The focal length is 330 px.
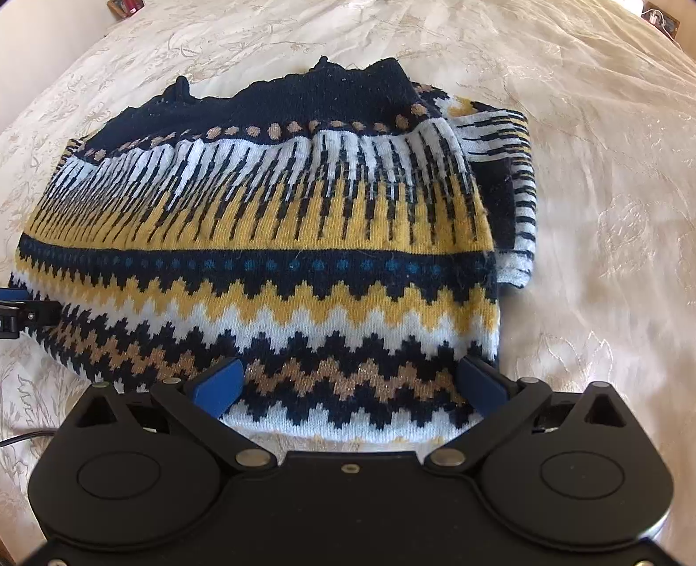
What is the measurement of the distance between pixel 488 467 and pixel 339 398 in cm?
8.6

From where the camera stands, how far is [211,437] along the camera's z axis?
0.061 m

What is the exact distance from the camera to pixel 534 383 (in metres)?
0.080

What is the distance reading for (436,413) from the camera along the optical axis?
0.403ft

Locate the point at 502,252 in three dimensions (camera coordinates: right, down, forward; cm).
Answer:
(7.3, -1.5, 14.5)

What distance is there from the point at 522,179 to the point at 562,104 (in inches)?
4.25

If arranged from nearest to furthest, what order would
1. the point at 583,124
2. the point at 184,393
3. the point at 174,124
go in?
the point at 184,393 < the point at 583,124 < the point at 174,124

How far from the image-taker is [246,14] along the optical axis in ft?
1.258

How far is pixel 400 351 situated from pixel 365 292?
0.030 metres

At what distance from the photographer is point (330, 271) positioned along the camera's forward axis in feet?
0.483

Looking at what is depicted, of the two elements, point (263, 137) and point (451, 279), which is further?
point (263, 137)

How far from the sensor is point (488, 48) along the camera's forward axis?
0.831 ft

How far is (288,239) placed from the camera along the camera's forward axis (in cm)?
15.2

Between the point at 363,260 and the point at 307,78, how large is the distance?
0.163 meters

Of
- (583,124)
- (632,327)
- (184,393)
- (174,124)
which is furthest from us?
(174,124)

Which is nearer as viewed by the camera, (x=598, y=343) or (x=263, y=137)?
(x=598, y=343)

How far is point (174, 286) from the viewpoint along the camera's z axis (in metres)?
0.145

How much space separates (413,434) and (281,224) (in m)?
0.113

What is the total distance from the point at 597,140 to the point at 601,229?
0.247 ft

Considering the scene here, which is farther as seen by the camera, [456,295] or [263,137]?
[263,137]

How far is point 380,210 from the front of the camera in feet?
0.514

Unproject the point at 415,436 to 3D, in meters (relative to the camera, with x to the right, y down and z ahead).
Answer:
(0.027, 0.061, 0.120)

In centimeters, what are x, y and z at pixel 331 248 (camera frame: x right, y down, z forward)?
(-0.7, -1.6, 15.0)
